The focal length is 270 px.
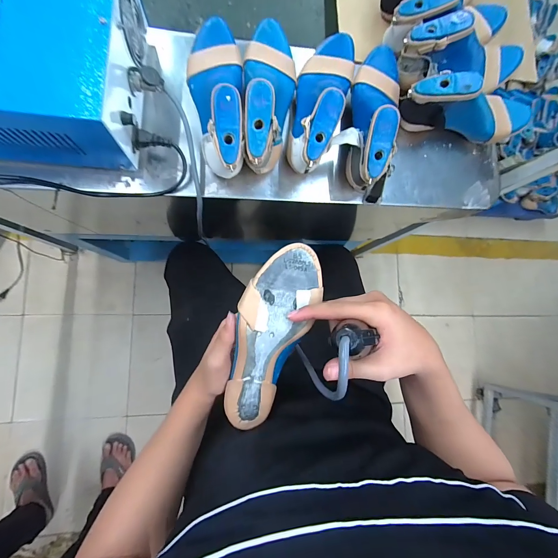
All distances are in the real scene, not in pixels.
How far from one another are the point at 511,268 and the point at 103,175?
5.771ft

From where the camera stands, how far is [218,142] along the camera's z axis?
373 mm

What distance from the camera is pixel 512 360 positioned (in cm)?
142.8

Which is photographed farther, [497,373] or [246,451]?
[497,373]

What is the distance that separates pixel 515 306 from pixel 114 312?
190.2 centimetres

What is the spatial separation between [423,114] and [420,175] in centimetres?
10.1

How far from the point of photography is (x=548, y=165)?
491 millimetres

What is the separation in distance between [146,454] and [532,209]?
1.839 m

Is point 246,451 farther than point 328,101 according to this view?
No

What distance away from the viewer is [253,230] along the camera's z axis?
4.031ft

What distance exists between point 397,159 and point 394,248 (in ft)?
3.083

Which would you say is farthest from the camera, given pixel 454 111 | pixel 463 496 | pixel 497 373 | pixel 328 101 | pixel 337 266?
pixel 497 373

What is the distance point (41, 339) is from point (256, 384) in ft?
4.030

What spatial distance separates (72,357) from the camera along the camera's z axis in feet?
3.616

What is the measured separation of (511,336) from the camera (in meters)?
1.411

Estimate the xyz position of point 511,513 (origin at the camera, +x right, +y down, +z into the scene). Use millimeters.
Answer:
(183, 185, 216)

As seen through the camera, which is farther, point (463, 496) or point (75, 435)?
point (75, 435)

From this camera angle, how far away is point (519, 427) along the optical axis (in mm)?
1435

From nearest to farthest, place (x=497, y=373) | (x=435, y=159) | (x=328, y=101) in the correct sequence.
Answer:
(x=328, y=101)
(x=435, y=159)
(x=497, y=373)

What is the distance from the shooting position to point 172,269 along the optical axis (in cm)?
72.5

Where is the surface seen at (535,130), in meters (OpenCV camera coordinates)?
(1.201, -0.694, 1.284)

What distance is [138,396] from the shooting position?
114.1 centimetres

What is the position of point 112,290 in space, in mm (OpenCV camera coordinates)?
(-698, 49, 1150)
